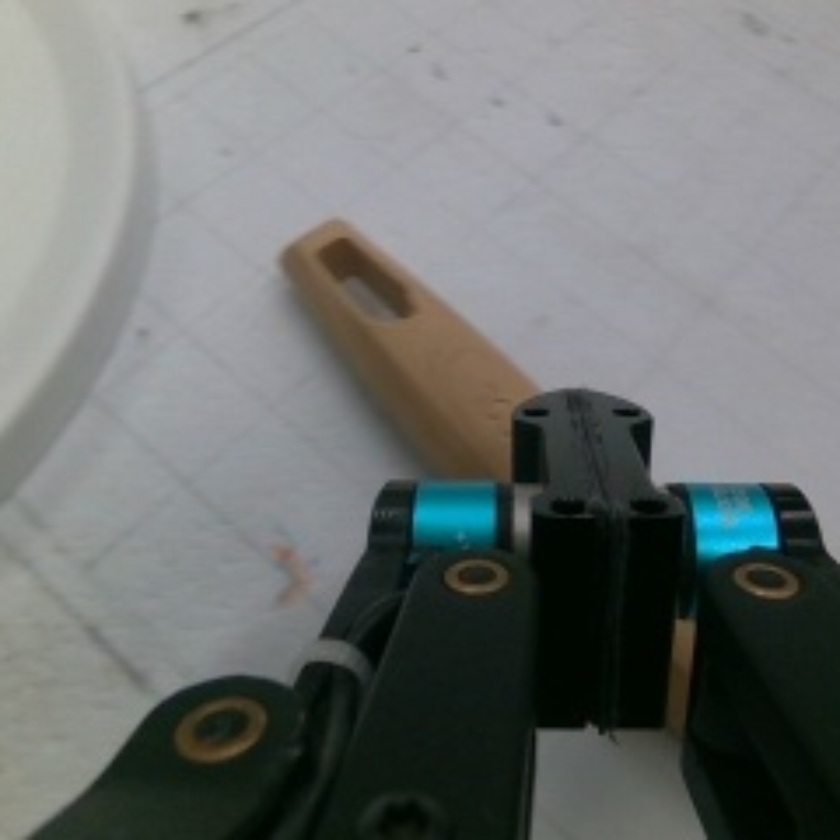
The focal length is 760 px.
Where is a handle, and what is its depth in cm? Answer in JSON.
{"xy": [397, 323], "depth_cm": 13.7}
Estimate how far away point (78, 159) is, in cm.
14.6
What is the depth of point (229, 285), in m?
0.15
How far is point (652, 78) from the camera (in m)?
0.19
